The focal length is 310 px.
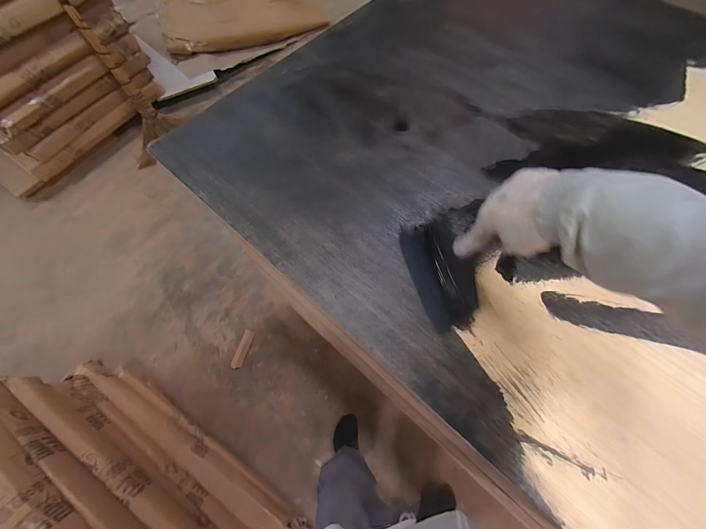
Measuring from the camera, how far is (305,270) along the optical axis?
520 mm

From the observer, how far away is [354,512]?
56.9 centimetres

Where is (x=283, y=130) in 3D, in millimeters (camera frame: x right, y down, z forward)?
(-147, -283, 646)

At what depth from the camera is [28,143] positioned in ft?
4.82

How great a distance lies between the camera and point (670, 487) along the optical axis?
38.9 cm

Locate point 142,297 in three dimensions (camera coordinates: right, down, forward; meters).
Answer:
(-1.019, 0.160, 1.486)

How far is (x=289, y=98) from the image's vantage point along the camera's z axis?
2.263 ft

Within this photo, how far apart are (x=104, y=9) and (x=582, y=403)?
2246 millimetres

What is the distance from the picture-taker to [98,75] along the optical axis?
5.117ft

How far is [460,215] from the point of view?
557 mm

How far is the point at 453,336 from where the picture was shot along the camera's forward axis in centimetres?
47.1

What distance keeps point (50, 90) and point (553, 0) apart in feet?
6.57

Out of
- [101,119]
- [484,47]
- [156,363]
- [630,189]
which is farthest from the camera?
[101,119]

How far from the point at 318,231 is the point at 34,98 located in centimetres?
175.8

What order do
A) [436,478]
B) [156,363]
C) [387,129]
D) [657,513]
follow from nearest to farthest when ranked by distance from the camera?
[657,513], [387,129], [436,478], [156,363]

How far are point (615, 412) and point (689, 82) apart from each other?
30.81 inches

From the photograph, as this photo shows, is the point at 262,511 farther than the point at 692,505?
Yes

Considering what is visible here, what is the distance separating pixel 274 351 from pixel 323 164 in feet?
3.30

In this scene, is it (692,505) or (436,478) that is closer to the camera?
(692,505)

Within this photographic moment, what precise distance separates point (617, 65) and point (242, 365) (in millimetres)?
1548

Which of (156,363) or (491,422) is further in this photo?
(156,363)

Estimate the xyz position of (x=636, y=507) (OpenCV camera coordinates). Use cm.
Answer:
(35.2, 30.2, 38.1)

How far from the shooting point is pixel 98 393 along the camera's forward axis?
3.000 feet
